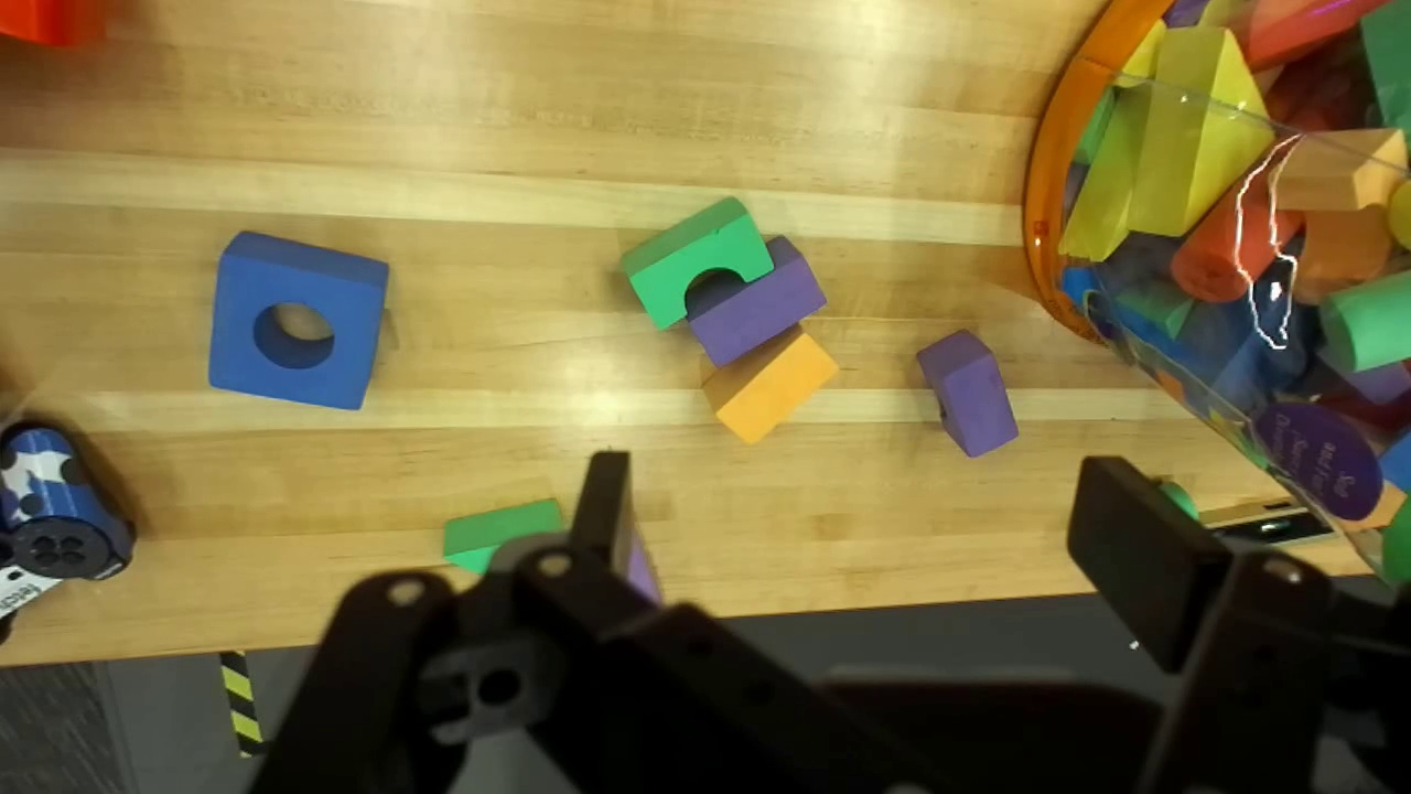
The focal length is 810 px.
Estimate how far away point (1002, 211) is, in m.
0.506
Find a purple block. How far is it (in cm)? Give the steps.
Position in the image: (742, 315)
Opposite edges: (696, 334), (809, 267)
Apparent size = sqrt((809 - 696)^2 + (334 - 267)^2) = 131 px
Physical size: about 7.4 cm
Depth = focal length * physical size / apparent size = 810 * 7.4 / 131 = 45.8 cm
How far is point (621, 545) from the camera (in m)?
0.129
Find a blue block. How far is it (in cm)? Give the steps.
Position in the image: (277, 271)
Opposite edges: (281, 398), (308, 246)
Apparent size = sqrt((308 - 281)^2 + (398 - 246)^2) = 154 px
Physical size: about 8.2 cm
Depth = focal length * physical size / apparent size = 810 * 8.2 / 154 = 43.1 cm
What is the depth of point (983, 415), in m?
0.529
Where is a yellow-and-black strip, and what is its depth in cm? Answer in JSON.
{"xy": [247, 696], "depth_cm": 174.2}
